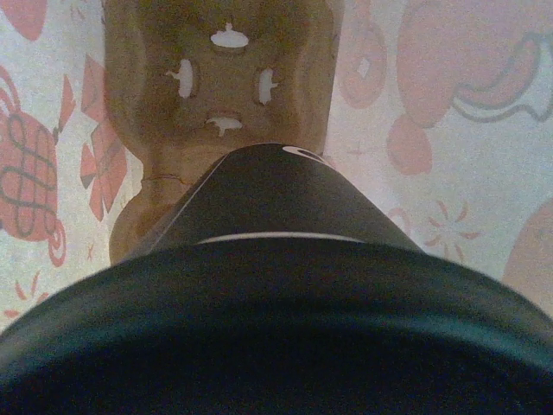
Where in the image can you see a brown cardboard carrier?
(220, 95)

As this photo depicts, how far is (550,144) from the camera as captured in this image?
219 mm

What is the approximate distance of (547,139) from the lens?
0.218 meters

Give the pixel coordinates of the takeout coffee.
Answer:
(285,199)
